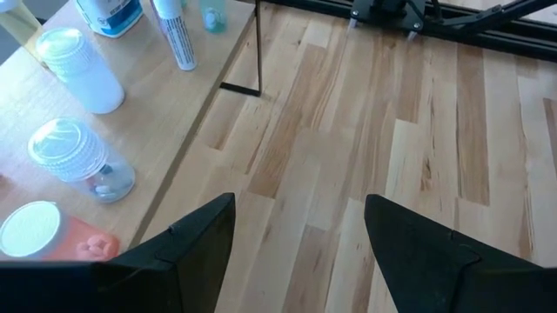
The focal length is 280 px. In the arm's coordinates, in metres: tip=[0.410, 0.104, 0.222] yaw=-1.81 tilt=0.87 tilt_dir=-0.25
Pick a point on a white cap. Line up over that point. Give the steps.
White cap: pixel (30, 229)
Where the gripper would land: (289, 281)
Error right in the image: about -0.130 m
Error up in the image: about 0.000 m
Image right, in the arm's axes = (cos(yaw), sin(yaw)) = (cos(-1.81), sin(-1.81)) = (-0.237, -0.972)
Image up, in the arm's axes = (-sin(yaw), cos(yaw)) = (0.972, -0.237)
Move = error right * image right + error up * image up = -0.130 * (-0.237, -0.972) + 0.000 * (0.972, -0.237) = (0.031, 0.126) m
Goal = tip + move = (0.410, 0.104) + (0.031, 0.126) = (0.441, 0.230) m
Length of the move = sqrt(0.031^2 + 0.126^2) = 0.130 m
Lined up to begin with (within 0.02 m)? 0.130 >= 0.02, so no
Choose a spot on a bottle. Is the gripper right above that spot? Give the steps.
Bottle: pixel (74, 61)
Where the gripper would land: (289, 281)
Error right in the image: about -0.151 m
Error up in the image: about 0.116 m
Image right, in the arm's axes = (cos(yaw), sin(yaw)) = (cos(-1.81), sin(-1.81)) = (-0.237, -0.972)
Image up, in the arm's axes = (-sin(yaw), cos(yaw)) = (0.972, -0.237)
Move = error right * image right + error up * image up = -0.151 * (-0.237, -0.972) + 0.116 * (0.972, -0.237) = (0.149, 0.119) m
Goal = tip + move = (0.410, 0.104) + (0.149, 0.119) = (0.559, 0.223) m
Length of the move = sqrt(0.149^2 + 0.119^2) = 0.191 m
Lined up (within 0.02 m)? 0.191 >= 0.02, so no
